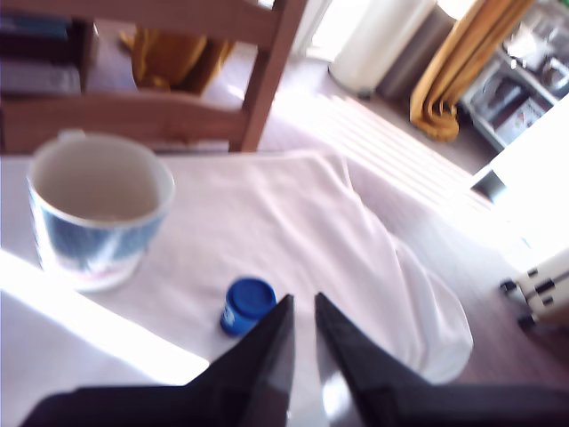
What distance separates the spot at pixel (387, 252) from the camera in mm? Answer in a sentence.
The spot at pixel (387, 252) sits about 447 millimetres away.

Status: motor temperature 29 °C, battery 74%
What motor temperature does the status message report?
29 °C

Okay, how far behind the spot at pixel (281, 28) does the spot at pixel (554, 74) sit in mm? Tell me briefly.
2206 millimetres behind.

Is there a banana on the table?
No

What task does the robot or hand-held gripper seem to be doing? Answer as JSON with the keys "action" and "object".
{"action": "reach for", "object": "small blue round item"}

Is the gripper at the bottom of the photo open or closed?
Nearly closed

Camera distance of the spot at (246, 305) in mm? Answer in a sentence.
The spot at (246, 305) sits about 282 millimetres away.

From the spot at pixel (387, 252), how far is the spot at pixel (281, 28) in mm? Tell me briefly.
~270 millimetres

